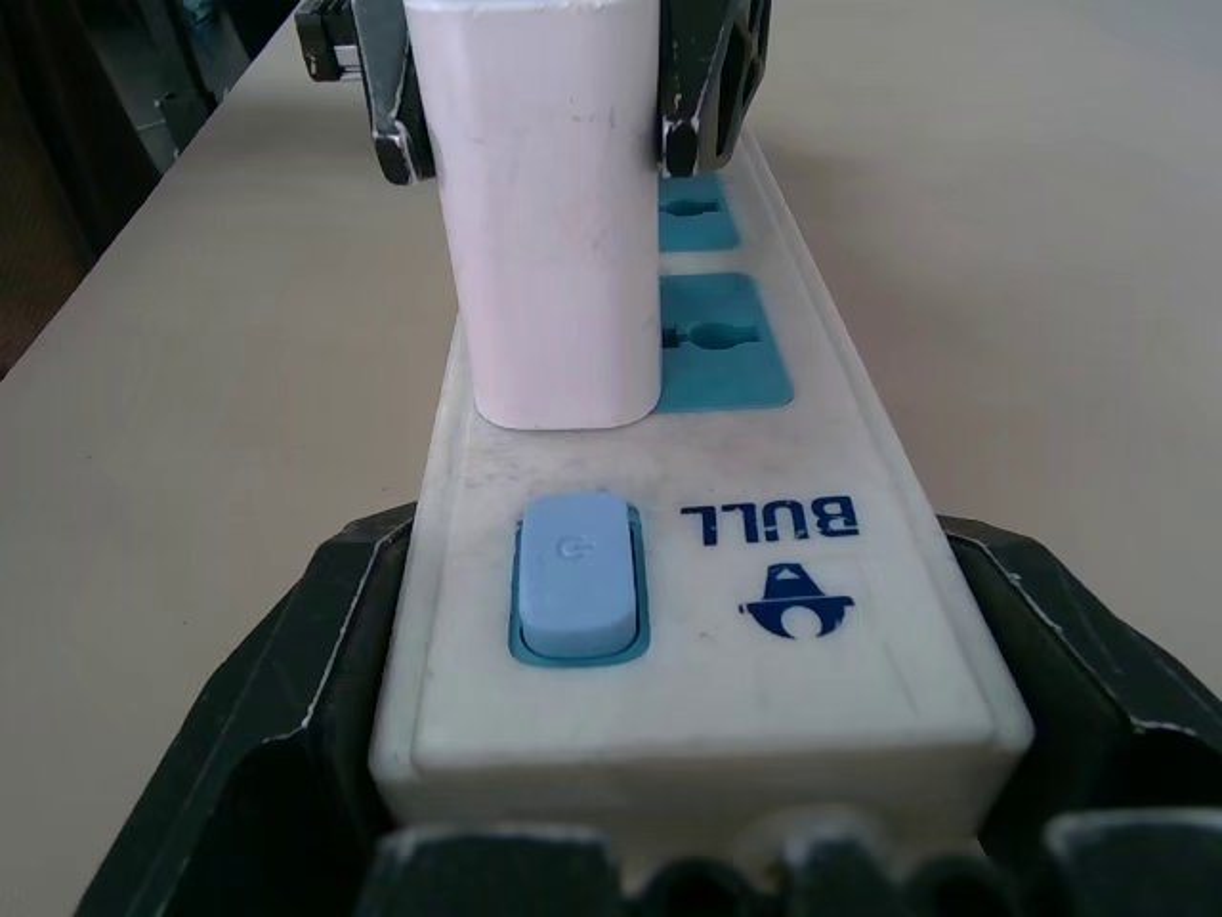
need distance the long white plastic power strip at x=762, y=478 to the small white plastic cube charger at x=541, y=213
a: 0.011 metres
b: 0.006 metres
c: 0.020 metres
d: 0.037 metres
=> d
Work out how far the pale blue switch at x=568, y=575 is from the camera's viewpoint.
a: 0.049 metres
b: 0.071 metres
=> b
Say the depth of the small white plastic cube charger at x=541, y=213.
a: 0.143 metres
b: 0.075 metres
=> b
